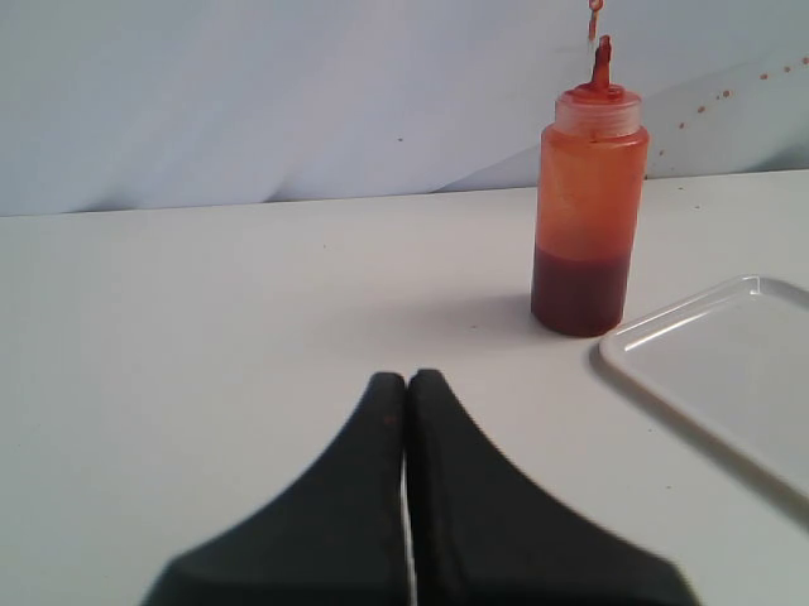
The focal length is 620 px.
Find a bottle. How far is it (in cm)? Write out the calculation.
Location: (588, 203)
Edge pixels: (539, 182), (641, 189)
Size in the image = √((641 − 539)² + (189 − 182)²) = 102 px
Real size ≈ 6.6 cm
Depth = focal length × real size / size in the image = 620 × 6.6 / 102 = 40.1 cm
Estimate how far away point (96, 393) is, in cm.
42.7
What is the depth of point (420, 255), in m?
0.579
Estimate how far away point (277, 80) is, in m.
0.624
